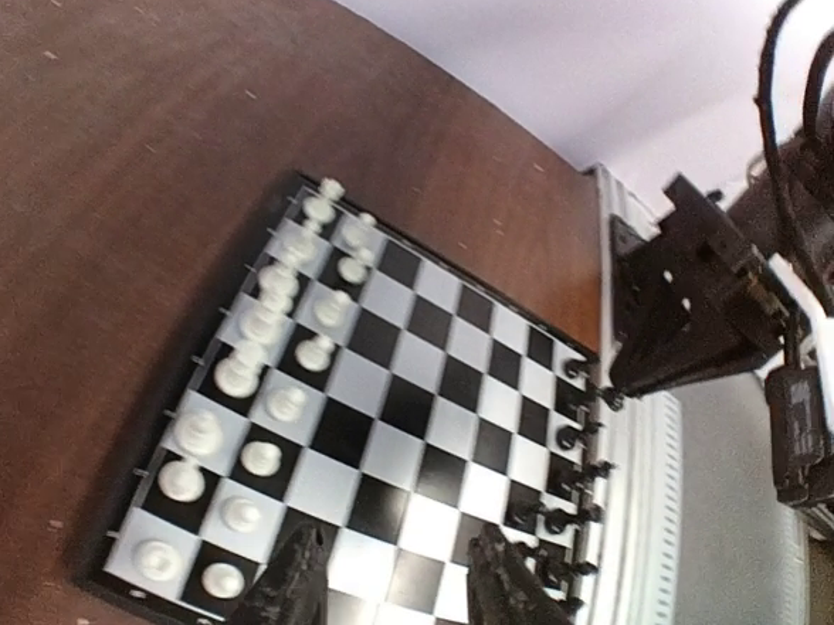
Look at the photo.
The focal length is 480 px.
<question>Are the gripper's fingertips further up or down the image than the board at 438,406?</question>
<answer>Down.</answer>
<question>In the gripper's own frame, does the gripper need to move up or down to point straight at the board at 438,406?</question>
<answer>Down.</answer>
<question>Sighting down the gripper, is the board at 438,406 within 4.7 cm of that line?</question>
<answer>Nope.</answer>
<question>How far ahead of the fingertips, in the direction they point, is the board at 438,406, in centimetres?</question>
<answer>17 cm.</answer>
